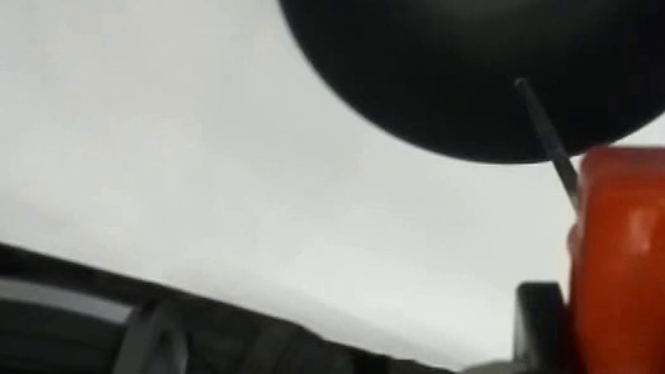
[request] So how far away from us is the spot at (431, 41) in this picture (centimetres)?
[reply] 31.3 cm.
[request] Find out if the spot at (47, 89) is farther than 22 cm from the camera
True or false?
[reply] True.
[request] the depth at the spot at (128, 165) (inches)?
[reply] 15.2 in.
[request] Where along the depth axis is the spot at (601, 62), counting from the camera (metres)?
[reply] 0.301 m.
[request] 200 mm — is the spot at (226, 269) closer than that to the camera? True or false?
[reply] False.
